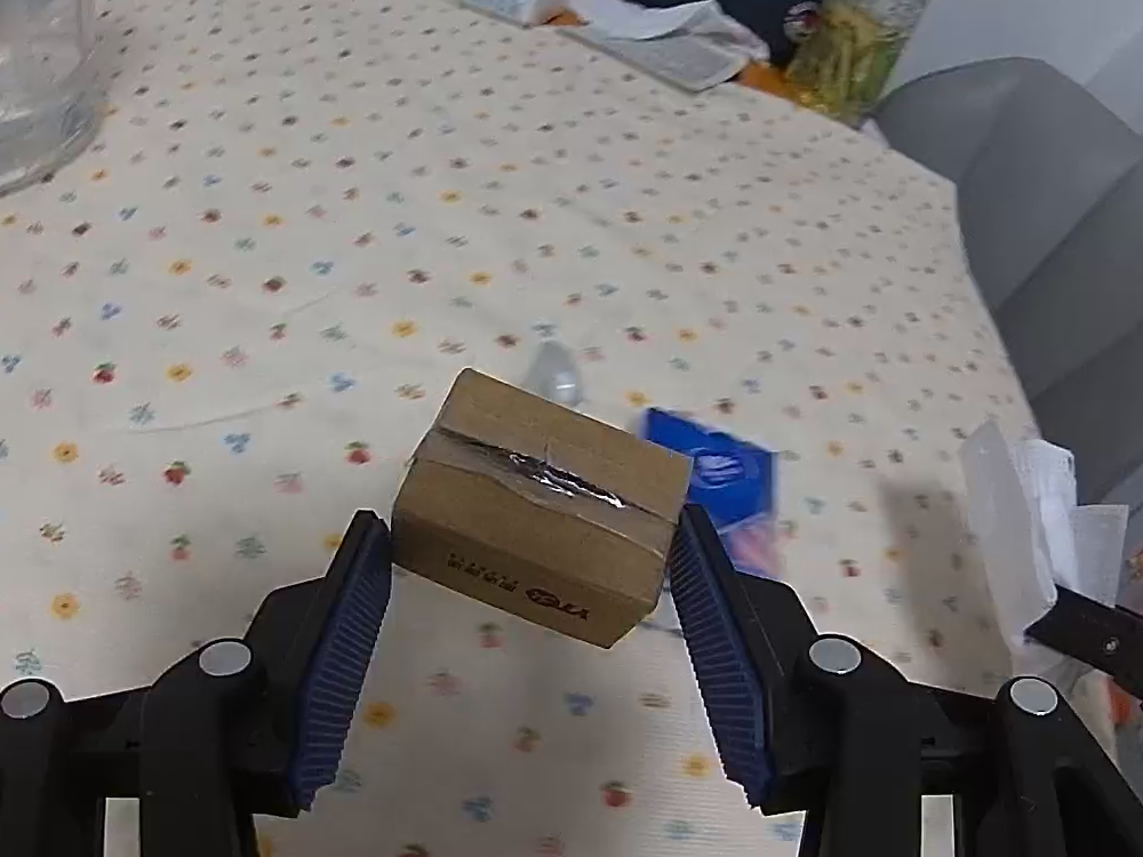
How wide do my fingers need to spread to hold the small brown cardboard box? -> Approximately 4.5 centimetres.
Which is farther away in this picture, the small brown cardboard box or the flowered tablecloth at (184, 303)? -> The flowered tablecloth.
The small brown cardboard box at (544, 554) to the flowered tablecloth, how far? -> Approximately 17.7 centimetres.
